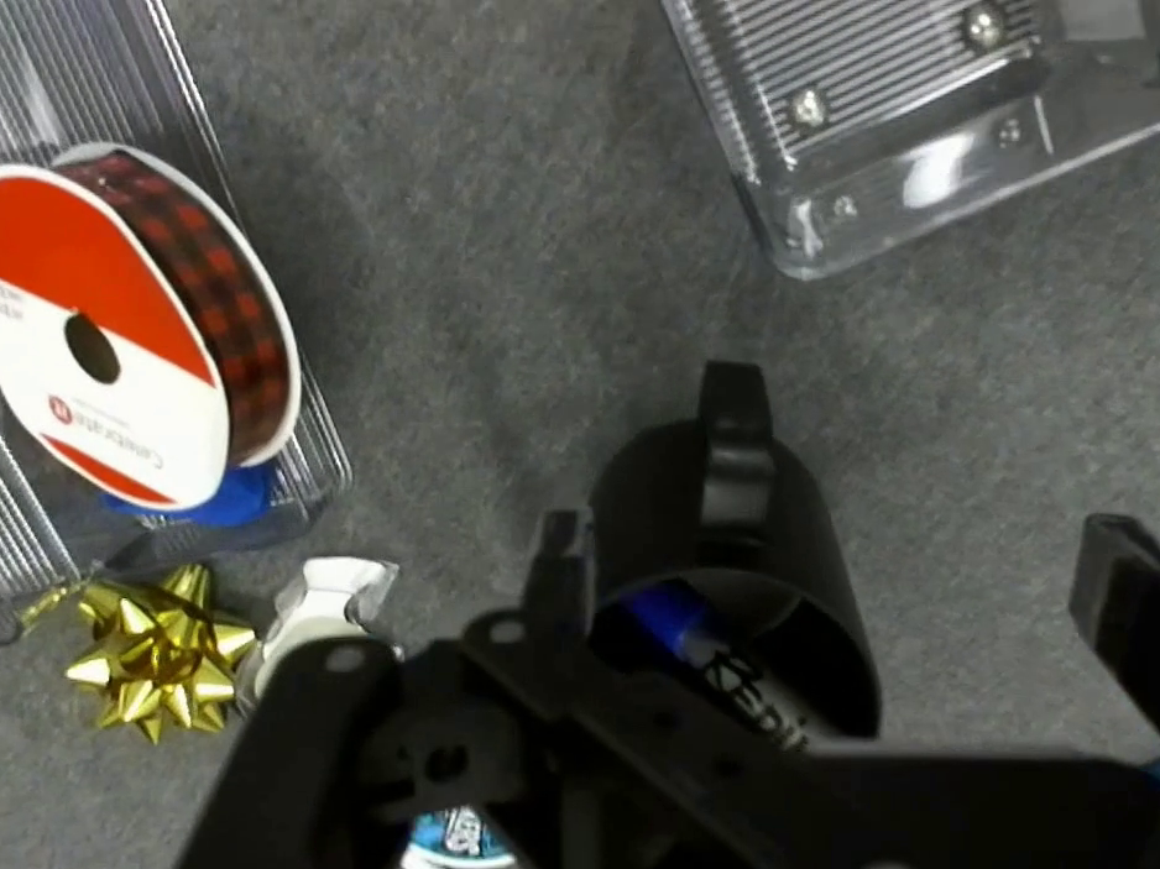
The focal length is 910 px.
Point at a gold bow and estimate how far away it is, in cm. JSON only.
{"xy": [163, 650], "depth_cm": 32.0}
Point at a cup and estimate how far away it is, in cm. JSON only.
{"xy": [735, 493], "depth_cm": 20.4}
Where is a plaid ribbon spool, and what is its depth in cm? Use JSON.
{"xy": [127, 328], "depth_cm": 23.2}
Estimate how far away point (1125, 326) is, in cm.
27.9
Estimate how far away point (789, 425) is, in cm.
29.6
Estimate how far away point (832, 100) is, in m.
0.252
